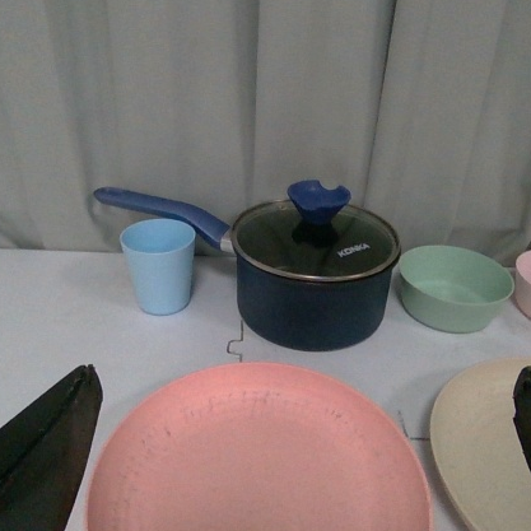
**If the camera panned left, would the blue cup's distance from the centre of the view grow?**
No

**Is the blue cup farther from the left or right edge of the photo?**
Right

